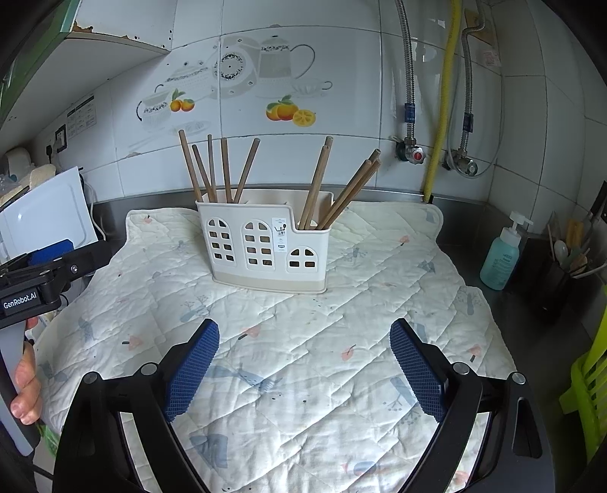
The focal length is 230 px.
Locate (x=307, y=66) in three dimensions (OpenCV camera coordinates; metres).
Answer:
(0.009, -0.374, 0.344)

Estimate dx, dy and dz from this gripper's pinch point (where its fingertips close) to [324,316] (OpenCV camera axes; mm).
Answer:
(29, 44, 189)

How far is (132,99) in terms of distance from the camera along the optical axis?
1.167ft

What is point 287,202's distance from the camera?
34.5 centimetres

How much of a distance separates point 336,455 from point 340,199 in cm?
27.0

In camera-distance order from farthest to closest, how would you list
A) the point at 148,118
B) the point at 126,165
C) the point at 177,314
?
the point at 126,165 → the point at 148,118 → the point at 177,314

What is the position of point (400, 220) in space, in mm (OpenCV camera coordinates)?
(212, -81, 474)

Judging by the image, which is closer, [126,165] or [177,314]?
[177,314]

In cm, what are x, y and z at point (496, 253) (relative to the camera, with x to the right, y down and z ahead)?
(37.9, -0.8, 34.0)

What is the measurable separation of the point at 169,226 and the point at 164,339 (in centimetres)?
33.0

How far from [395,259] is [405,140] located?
9.50 inches

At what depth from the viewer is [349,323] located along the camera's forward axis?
0.999ft

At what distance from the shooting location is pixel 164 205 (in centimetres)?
49.0

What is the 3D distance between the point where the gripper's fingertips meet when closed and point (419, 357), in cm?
6.8

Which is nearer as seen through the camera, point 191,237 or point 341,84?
point 341,84

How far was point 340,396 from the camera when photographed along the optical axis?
0.701 feet

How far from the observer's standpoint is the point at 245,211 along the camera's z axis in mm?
295

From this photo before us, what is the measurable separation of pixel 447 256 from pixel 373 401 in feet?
1.228

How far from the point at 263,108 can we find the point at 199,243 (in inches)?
12.62

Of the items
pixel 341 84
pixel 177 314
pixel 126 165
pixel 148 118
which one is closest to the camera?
pixel 177 314

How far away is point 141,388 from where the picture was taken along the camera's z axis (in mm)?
57

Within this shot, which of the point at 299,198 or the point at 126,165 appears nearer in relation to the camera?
the point at 299,198

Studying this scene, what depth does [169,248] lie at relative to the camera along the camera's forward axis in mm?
474

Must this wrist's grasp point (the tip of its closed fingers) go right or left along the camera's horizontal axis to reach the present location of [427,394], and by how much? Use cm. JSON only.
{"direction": "right", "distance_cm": 4.5}

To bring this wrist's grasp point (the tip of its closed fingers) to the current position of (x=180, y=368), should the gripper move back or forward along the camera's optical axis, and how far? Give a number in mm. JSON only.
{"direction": "back", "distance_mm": 59}

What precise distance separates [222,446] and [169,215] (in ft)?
1.631

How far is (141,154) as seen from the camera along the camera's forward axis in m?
0.441
